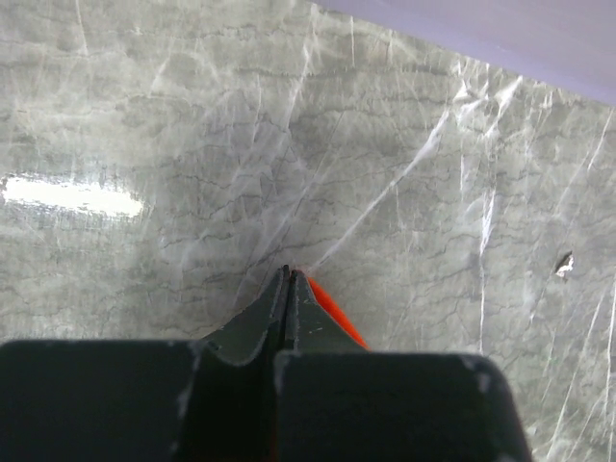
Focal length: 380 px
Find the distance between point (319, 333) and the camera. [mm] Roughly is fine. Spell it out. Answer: Eighty-five millimetres.
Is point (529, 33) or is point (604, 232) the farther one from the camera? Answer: Point (604, 232).
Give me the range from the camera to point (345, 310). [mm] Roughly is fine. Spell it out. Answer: One hundred sixty-five millimetres.
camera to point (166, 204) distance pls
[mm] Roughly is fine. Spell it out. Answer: One hundred thirty-seven millimetres.
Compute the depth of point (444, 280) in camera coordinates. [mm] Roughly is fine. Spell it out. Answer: One hundred eighty millimetres.
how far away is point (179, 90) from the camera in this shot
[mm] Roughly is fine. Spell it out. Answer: One hundred thirty-four millimetres.
